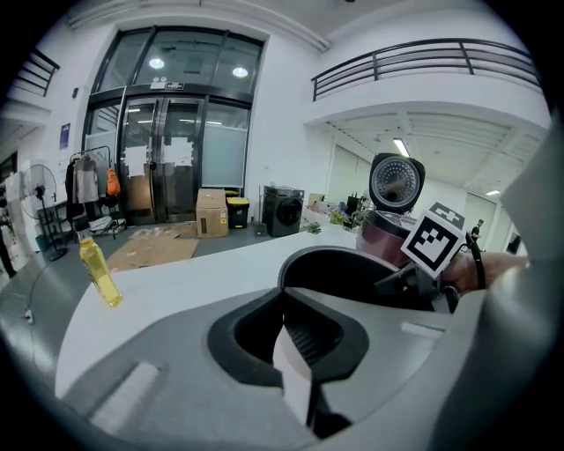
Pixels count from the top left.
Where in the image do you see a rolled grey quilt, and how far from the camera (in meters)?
This photo doesn't show any rolled grey quilt.

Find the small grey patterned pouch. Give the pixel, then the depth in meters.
I don't see a small grey patterned pouch.

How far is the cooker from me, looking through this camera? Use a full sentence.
Looking through the camera, the cooker is about 0.3 meters away.

